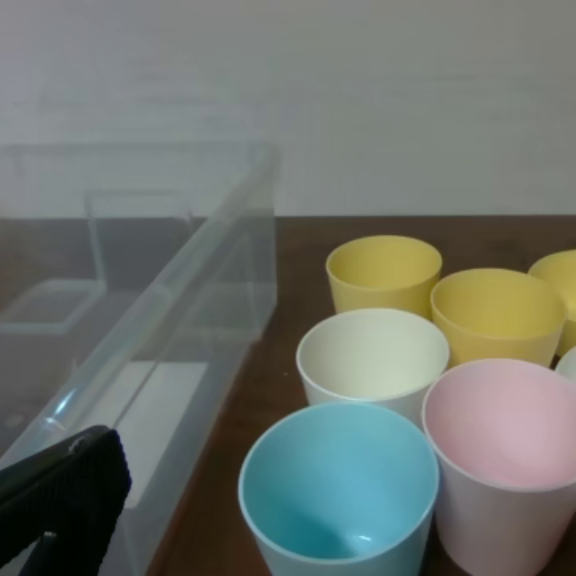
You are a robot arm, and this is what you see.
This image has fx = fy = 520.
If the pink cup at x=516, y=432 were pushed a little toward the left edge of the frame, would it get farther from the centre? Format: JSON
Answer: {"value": "no"}
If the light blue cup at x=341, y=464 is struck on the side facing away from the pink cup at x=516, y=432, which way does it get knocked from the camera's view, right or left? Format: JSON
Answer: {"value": "right"}
